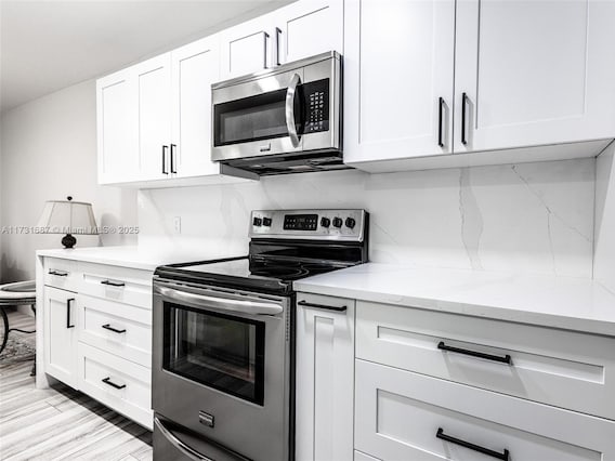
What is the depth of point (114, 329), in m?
1.989
